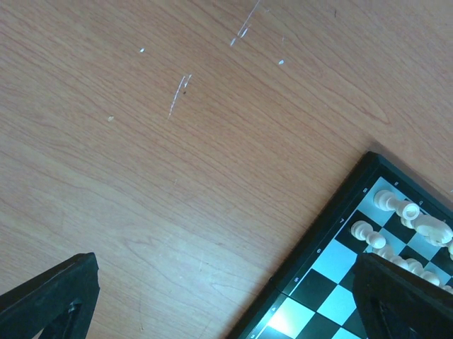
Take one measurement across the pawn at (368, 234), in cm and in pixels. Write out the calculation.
Actual span ≈ 2.8 cm
Edges: (352, 225), (385, 243)
Span in pixels = √((385 - 352)² + (243 - 225)²) = 38 px
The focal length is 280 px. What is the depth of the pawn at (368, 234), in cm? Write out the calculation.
Depth = focal length · actual span / span in pixels = 280 · 2.8 / 38 = 20.6 cm
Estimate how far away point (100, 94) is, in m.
0.201
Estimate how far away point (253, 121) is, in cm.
22.0
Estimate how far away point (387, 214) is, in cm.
23.4
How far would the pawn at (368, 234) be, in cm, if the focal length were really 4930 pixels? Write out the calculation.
Depth = focal length · actual span / span in pixels = 4930 · 2.8 / 38 = 363.3 cm
